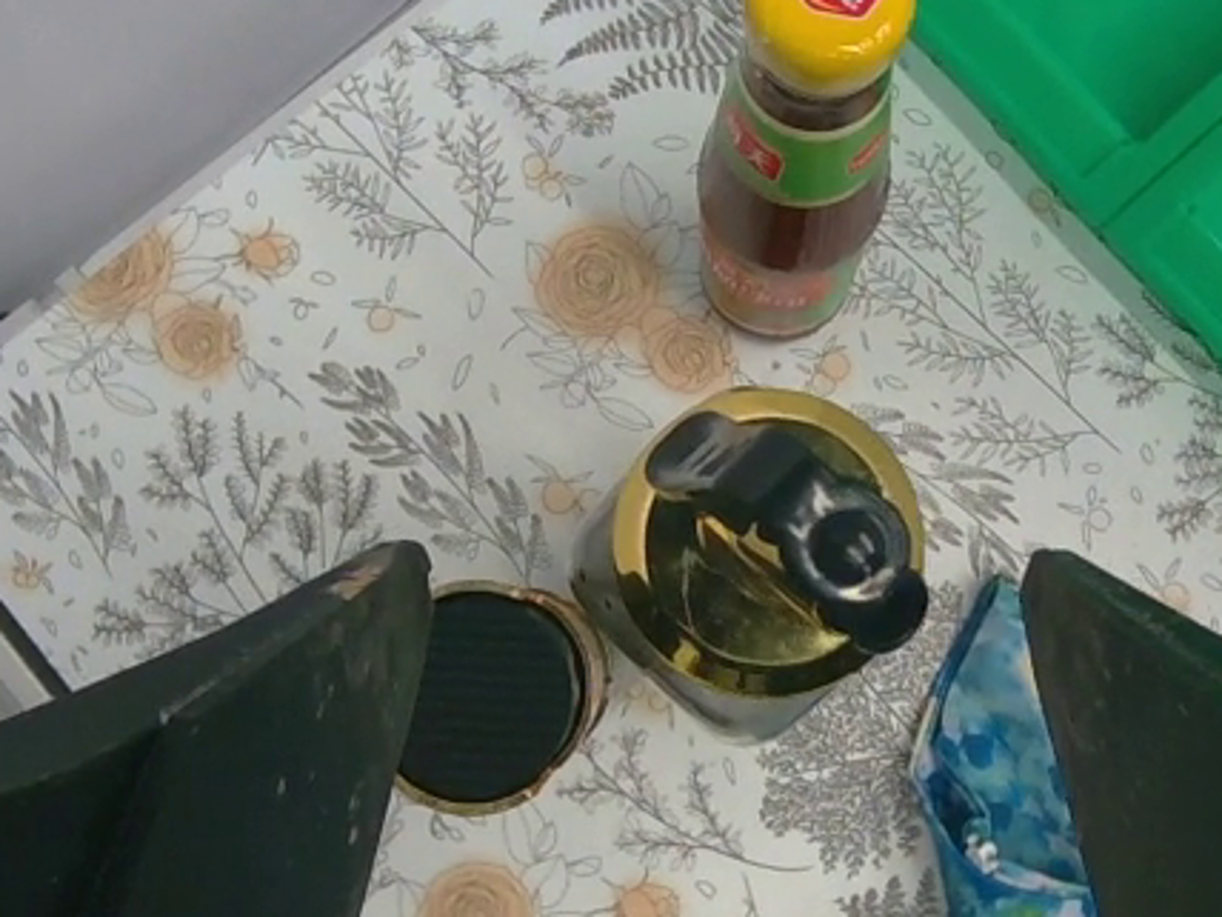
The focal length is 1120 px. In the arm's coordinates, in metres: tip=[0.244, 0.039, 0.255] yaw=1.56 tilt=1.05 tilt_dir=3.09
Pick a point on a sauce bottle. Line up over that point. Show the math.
Sauce bottle: pixel (798, 144)
Where the gripper would land: (680, 611)
Gap right in the picture ≈ 0.020 m
Gap up in the picture ≈ 0.098 m
Picture right, in the arm's axes = (cos(yaw), sin(yaw)) = (cos(1.56), sin(1.56)) = (0.011, 1.000)
Picture up, in the arm's axes = (-sin(yaw), cos(yaw)) = (-1.000, 0.011)
Move = gap right × picture right + gap up × picture up = 0.020 × (0.011, 1.000) + 0.098 × (-1.000, 0.011) = (-0.098, 0.021) m
Target = tip + move = (0.244, 0.039) + (-0.098, 0.021) = (0.146, 0.060) m
Distance to move = √((-0.098)² + 0.021²) = 0.100 m
Lined up before the move (within 0.02 m)? 0.100 ≥ 0.02, so no
